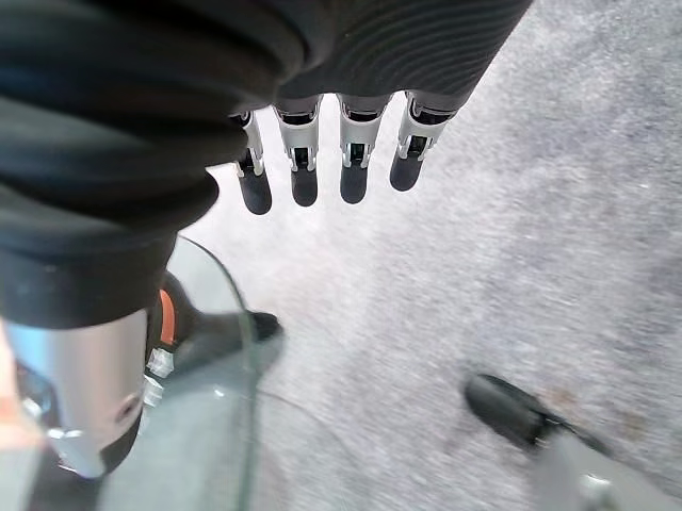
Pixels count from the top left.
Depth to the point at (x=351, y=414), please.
63.0 cm
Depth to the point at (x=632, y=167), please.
57.2 cm
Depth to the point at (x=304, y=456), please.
64.3 cm
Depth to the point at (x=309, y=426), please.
65.5 cm
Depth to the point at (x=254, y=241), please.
84.5 cm
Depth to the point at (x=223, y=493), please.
27.7 cm
